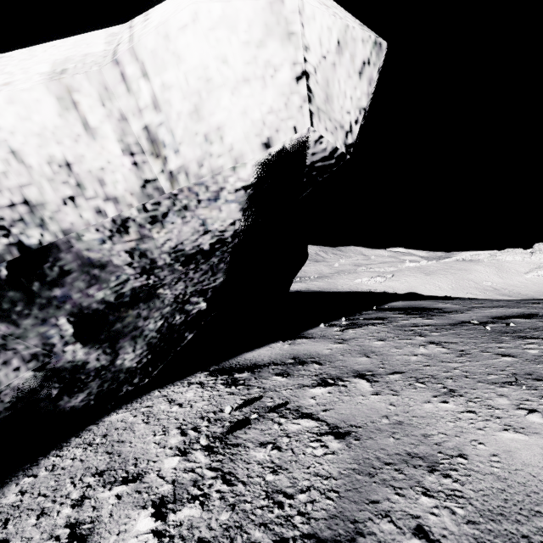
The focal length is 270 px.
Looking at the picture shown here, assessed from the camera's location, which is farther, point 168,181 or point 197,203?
point 197,203

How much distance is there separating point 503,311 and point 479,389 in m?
2.23

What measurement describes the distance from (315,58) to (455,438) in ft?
5.42

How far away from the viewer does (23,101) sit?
101cm

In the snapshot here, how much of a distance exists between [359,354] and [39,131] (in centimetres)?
234

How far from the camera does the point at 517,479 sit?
86 cm

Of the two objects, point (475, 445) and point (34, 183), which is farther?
point (34, 183)

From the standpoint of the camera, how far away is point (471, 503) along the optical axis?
2.65 feet

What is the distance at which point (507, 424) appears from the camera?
1.10 metres

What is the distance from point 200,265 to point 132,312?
0.50m

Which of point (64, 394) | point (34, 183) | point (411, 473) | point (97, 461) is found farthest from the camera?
point (64, 394)

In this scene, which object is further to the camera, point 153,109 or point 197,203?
point 197,203

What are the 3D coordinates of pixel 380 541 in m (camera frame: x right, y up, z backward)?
(0.30, -0.74, -0.75)

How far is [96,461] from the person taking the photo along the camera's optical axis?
4.47 ft

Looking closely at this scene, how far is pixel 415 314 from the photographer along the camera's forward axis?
3547mm

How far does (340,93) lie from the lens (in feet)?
4.08

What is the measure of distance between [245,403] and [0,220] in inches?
59.5

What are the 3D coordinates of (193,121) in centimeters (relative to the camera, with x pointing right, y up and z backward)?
(-32, 61, -111)

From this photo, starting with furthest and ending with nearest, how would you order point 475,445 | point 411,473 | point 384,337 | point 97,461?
1. point 384,337
2. point 97,461
3. point 475,445
4. point 411,473

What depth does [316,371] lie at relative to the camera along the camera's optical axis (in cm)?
197

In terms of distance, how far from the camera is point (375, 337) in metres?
2.68

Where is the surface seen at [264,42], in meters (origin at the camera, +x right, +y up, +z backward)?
(-0.03, 0.88, -1.05)

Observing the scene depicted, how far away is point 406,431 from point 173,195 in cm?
146
